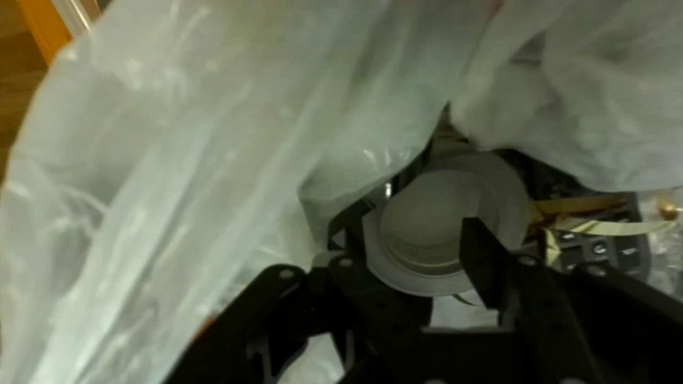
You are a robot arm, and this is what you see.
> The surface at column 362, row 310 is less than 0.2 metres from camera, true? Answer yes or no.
Yes
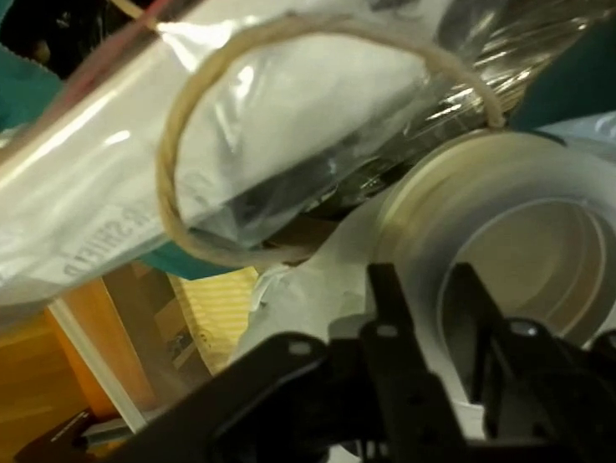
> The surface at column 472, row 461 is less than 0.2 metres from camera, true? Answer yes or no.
Yes
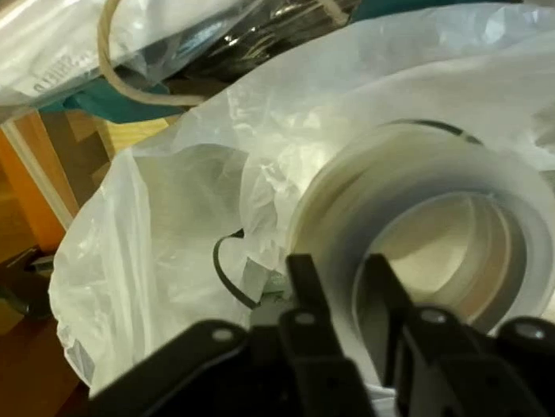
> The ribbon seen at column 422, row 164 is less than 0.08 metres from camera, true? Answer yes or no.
No
